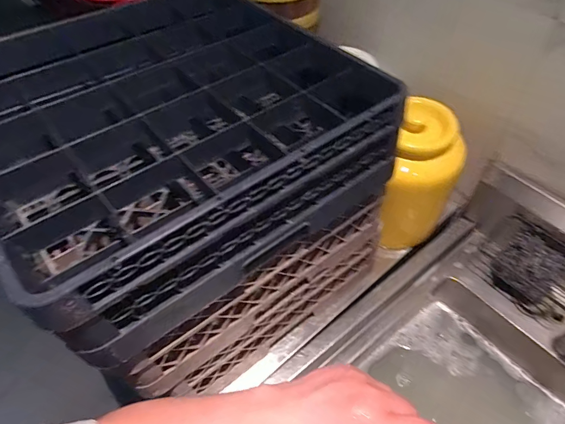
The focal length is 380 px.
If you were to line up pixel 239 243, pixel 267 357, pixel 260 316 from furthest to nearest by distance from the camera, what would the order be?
pixel 267 357, pixel 260 316, pixel 239 243

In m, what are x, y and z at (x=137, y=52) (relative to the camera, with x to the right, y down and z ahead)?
(-0.233, -0.255, 0.693)

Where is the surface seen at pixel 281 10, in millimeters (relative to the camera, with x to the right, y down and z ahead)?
(2, -415, 871)

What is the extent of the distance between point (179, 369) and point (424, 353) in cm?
53.6

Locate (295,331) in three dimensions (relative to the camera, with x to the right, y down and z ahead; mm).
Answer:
(26, 237, 732)

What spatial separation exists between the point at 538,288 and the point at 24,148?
0.90m

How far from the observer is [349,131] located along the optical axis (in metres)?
0.46

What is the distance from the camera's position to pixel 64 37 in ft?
2.48

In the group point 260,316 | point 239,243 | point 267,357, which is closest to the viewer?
point 239,243

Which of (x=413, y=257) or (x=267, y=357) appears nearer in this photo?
(x=267, y=357)

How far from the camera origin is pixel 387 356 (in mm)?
802

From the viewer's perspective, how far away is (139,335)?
43.0 cm

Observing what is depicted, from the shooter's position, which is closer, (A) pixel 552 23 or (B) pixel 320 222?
(B) pixel 320 222

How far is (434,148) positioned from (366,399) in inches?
22.08

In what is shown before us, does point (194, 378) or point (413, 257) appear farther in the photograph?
point (413, 257)

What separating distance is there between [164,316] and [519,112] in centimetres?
70.7

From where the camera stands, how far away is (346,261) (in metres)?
0.70

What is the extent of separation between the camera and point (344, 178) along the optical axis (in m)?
0.52

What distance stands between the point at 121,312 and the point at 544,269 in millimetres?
730

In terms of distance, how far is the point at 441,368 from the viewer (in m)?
0.77

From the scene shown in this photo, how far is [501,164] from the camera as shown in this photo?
76.3 centimetres

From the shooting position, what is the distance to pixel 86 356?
15.74 inches

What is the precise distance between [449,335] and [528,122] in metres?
0.47
